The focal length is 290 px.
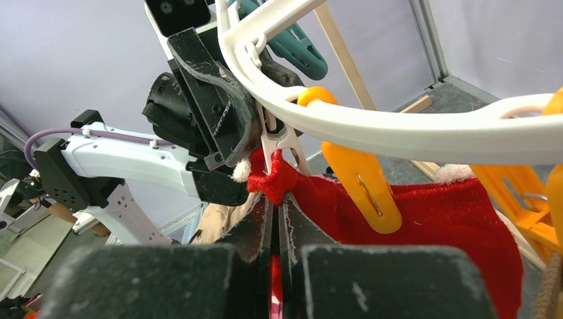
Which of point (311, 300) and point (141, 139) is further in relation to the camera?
point (141, 139)

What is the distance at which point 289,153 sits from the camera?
6.02 inches

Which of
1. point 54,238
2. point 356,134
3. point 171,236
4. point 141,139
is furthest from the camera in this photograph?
point 54,238

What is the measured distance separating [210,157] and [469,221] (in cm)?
15.8

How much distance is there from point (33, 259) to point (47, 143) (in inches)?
164.15

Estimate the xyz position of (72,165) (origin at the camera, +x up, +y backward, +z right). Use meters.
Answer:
(-0.007, -0.368, -0.269)

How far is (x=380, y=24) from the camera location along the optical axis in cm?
68.9

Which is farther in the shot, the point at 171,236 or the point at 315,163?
the point at 171,236

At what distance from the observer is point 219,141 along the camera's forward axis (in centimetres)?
19.2

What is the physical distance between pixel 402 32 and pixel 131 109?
709 mm

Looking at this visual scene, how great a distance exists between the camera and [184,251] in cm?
3.4

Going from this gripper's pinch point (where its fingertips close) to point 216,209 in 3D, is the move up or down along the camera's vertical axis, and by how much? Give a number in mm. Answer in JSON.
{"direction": "down", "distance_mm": 107}

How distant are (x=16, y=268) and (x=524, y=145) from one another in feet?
15.08

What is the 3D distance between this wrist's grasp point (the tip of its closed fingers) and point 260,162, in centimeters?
1.8

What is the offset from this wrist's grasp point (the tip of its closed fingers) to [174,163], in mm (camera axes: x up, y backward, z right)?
(14, -183, -121)

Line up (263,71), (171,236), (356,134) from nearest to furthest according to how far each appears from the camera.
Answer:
(356,134)
(263,71)
(171,236)

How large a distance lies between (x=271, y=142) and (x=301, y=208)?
36 millimetres

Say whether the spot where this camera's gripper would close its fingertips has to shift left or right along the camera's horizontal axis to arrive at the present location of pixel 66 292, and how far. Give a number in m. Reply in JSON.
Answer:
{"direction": "left", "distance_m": 0.022}

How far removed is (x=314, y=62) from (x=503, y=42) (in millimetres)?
504

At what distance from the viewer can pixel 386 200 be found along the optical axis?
12.3 cm

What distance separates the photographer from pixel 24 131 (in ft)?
2.25

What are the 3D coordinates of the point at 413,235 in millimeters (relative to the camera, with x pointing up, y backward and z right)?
(-36, -136, 64)

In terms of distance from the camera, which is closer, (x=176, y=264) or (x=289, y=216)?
(x=176, y=264)

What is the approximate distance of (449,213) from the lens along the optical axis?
13.1 cm

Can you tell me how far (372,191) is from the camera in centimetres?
11.9

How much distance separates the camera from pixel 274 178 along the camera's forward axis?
4.75 inches

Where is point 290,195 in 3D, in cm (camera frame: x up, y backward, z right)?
(-1.6, -12.7, 0.5)
